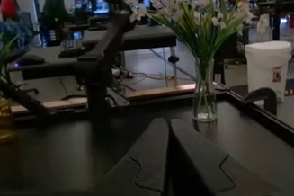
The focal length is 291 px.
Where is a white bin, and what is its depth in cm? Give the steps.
Position in the image: (268, 66)
Endpoints: (247, 71), (287, 71)
Size in pixels = 287 − 247 = 40 px
Actual size ≈ 37.7 cm
Distance from the camera = focal length × actual size ÷ size in pixels = 291 × 37.7 ÷ 40 = 274.3 cm
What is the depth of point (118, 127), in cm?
68.8
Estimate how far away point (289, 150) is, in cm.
53.1
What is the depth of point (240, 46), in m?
4.864
